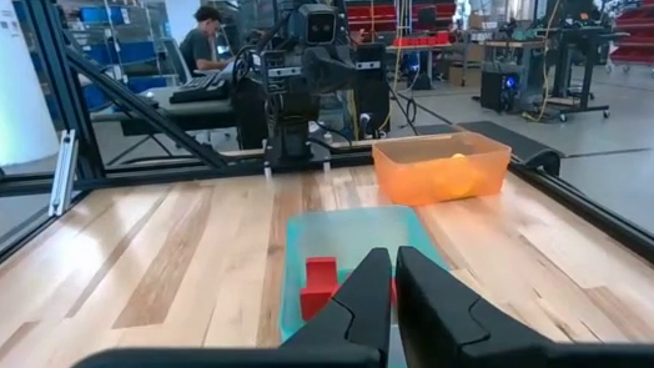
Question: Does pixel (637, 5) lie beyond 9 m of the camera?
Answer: nope

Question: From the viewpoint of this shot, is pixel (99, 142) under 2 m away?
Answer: yep

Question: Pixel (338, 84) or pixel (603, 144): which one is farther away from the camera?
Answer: pixel (603, 144)

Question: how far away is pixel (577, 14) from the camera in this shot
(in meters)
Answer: 3.98 m

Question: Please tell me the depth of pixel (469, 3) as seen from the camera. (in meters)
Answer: 3.95 m

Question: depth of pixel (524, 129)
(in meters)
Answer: 4.18 m

